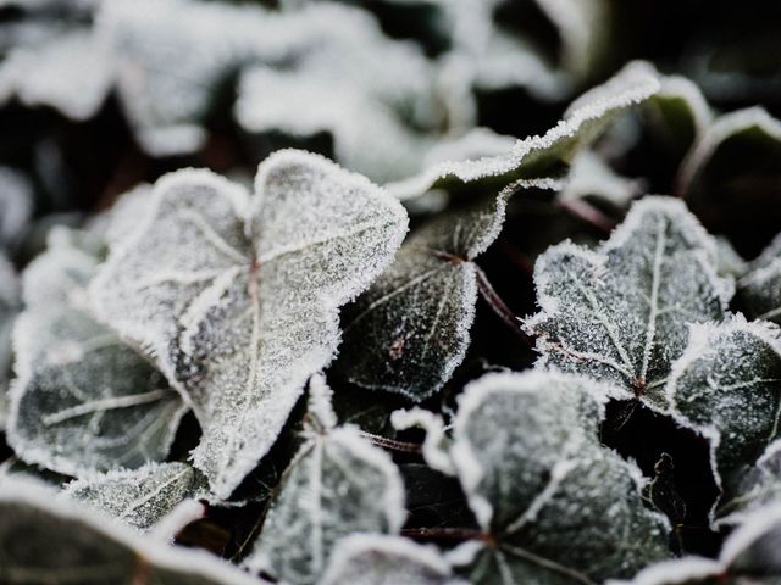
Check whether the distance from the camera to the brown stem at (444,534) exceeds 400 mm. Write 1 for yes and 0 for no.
0
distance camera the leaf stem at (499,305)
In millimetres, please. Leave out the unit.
194
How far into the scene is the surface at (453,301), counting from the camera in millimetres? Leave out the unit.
190
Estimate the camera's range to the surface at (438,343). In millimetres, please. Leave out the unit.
189
